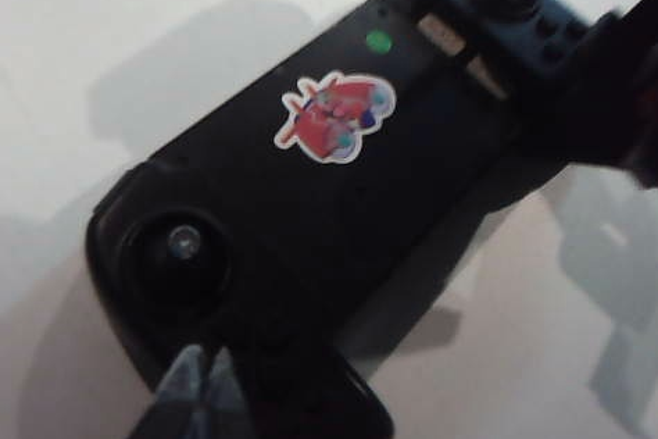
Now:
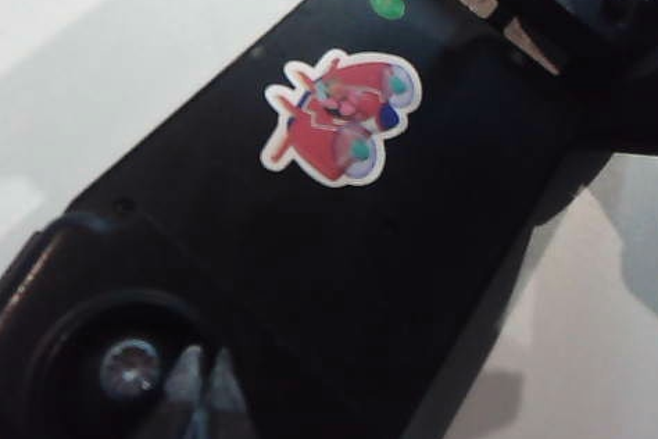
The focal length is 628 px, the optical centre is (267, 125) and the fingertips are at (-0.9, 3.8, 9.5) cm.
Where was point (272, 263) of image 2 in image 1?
[274, 206]
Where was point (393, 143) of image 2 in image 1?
[369, 138]
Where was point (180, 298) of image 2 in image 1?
[213, 215]
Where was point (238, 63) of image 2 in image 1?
[265, 77]
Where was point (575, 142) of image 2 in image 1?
[514, 148]
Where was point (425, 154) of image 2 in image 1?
[392, 147]
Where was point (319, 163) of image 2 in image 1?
[314, 146]
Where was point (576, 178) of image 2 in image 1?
[528, 180]
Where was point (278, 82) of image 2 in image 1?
[291, 91]
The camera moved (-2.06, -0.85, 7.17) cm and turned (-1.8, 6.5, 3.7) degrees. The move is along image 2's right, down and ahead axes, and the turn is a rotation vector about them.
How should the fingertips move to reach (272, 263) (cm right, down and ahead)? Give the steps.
Same point in image 1: (274, 206)
Lens distortion: small
With the camera's turn undone = (274, 206) rotated by (1.8, -6.5, -3.7) degrees = (207, 188)
Disparity in y = 188 - 263 = -75 px
Pixels from centre = 188 - 125 = 63 px
Depth = (focal length * move down - pixels from centre * move ahead) / disparity = (628 * (-0.85) - 63 * 7.17) / (-75) = (-533.8 - 451.71) / (-75) = -985.51 / (-75) = 13.1 cm
Right of the camera = (x - centre x) * depth / focal length = (272 - 267) * 13.1 / 628 = 0.1 cm
Down from the camera = (y - centre y) * depth / focal length = (263 - 125) * 13.1 / 628 = 2.9 cm
From the fingertips = (right, down, depth) - fingertips = (0.1, 2.9, 13.1) - (-0.9, 3.8, 9.5) = (1.0, -0.9, 3.6) cm
If I closed now, would that point be between the fingertips? no
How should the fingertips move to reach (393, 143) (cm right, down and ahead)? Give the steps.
Same point in image 1: (369, 138)
Lens distortion: small
With the camera's turn undone = (369, 138) rotated by (1.8, -6.5, -3.7) degrees = (297, 114)
Disparity in x = 297 - 393 = -96 px
Pixels from centre = 297 - 267 = 30 px
Depth = (focal length * move right - pixels from centre * move ahead) / disparity = (628 * (-2.06) - 30 * 7.17) / (-96) = (-1293.68 - 215.1) / (-96) = -1508.78 / (-96) = 15.7 cm
Right of the camera = (x - centre x) * depth / focal length = (393 - 267) * 15.7 / 628 = 3.1 cm
Down from the camera = (y - centre y) * depth / focal length = (143 - 125) * 15.7 / 628 = 0.4 cm
From the fingertips = (right, down, depth) - fingertips = (3.1, 0.4, 15.7) - (-0.9, 3.8, 9.5) = (4.0, -3.4, 6.2) cm
If I closed now, would that point be between the fingertips? no
